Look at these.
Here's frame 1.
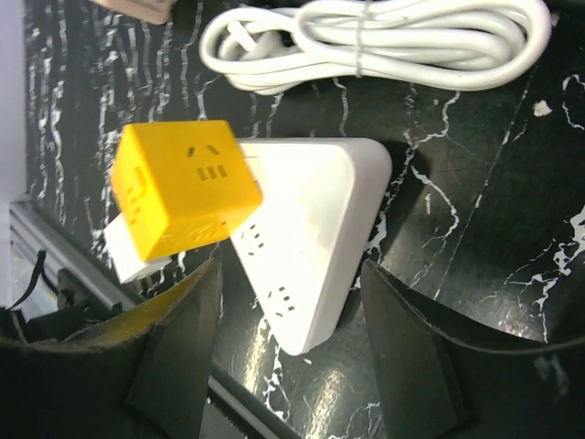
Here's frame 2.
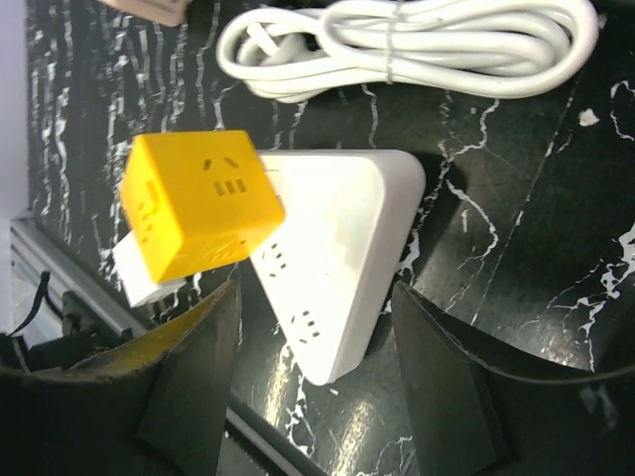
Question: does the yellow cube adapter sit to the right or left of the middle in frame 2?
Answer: left

